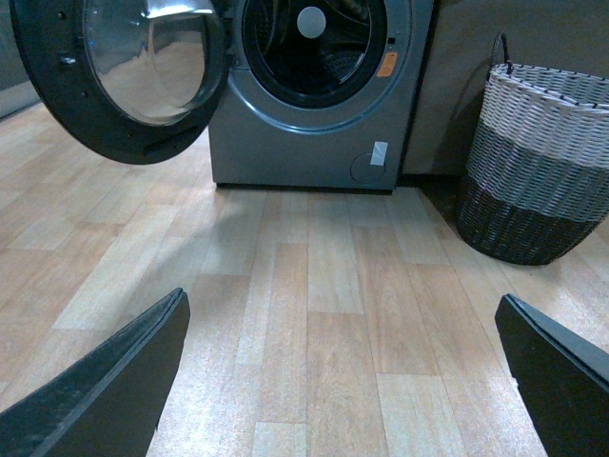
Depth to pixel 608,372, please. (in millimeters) 73 millimeters
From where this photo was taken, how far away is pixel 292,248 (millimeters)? 1015 millimeters
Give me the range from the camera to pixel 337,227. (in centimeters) 110.7 centimeters
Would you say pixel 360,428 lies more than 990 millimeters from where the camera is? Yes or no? no
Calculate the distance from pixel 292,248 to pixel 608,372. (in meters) 0.947 meters
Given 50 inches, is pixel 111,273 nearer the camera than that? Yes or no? yes
